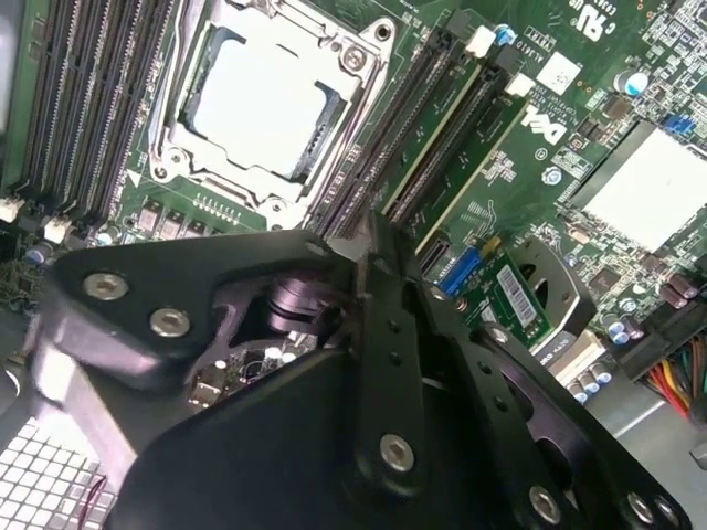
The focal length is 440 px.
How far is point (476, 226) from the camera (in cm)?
20.3
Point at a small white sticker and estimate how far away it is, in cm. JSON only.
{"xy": [560, 72], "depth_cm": 16.8}
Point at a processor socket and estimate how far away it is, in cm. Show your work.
Pixel: (278, 88)
Edges: (185, 63), (356, 135)
Span in pixels = √((356 − 185)² + (135 − 63)²) = 186 px
True span ≈ 7.0 cm
Depth = focal length × true span / span in pixels = 440 × 7.0 / 186 = 16.6 cm
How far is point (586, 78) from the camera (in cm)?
16.9
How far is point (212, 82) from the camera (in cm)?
16.5
